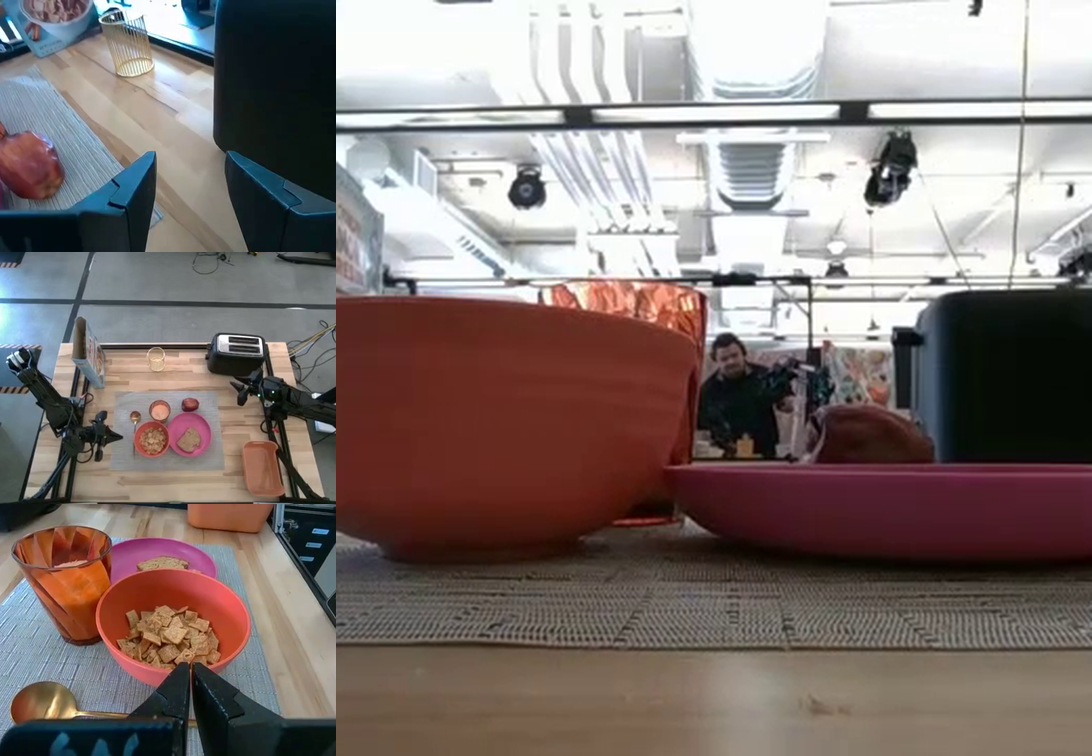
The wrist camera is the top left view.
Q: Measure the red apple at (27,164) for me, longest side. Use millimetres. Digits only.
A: 77
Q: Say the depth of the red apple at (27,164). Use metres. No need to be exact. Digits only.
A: 0.23
